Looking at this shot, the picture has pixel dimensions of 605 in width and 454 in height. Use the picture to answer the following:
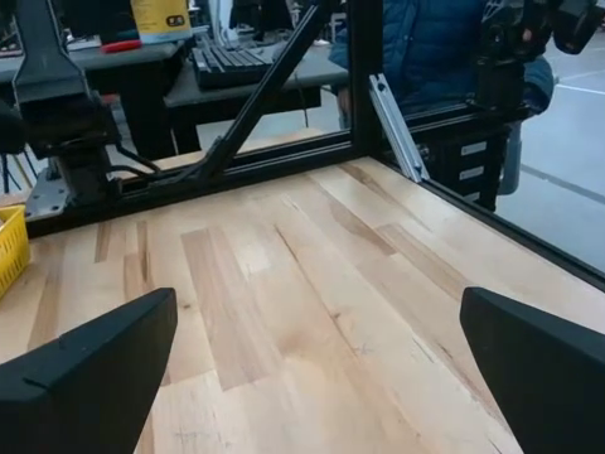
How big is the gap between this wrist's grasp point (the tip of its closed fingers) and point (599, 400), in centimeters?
6.1

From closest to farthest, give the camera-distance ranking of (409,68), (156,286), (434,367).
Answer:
(434,367)
(156,286)
(409,68)

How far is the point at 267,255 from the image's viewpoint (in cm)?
38.0

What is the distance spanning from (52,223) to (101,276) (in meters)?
0.136

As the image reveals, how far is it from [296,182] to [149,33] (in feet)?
1.728

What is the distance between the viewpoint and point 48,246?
43.1cm

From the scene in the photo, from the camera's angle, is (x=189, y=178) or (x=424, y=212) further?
(x=189, y=178)

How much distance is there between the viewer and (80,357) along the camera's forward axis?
2.55 inches

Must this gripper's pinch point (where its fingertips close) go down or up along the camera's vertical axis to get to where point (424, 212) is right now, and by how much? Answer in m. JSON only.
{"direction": "up", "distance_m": 0.035}

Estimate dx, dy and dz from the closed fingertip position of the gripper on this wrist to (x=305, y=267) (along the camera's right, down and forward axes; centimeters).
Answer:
(-0.3, 1.6, 24.8)

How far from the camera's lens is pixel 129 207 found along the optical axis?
476 millimetres

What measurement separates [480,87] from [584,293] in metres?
0.445

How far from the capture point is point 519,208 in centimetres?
197.6

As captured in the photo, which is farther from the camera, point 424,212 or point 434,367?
point 424,212

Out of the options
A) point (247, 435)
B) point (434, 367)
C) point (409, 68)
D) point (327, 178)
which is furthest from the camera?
point (409, 68)

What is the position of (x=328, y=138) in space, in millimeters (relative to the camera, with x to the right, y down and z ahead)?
(35, -125, 576)

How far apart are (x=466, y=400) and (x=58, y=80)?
1.490ft

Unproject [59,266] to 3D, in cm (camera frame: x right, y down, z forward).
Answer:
(-24.2, 4.0, 39.3)

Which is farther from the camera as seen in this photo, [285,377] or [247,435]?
[285,377]

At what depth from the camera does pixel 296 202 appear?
46.9 centimetres

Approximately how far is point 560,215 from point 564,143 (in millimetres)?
968

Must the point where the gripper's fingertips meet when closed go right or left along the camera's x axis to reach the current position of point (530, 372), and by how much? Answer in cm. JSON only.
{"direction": "right", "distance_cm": 4.0}

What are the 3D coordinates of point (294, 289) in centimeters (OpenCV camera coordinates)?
(-0.7, 5.1, 33.4)

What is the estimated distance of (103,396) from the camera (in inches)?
2.76

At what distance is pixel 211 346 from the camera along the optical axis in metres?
0.286

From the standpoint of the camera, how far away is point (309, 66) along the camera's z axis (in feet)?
2.729

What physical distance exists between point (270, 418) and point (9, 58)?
2.822 ft
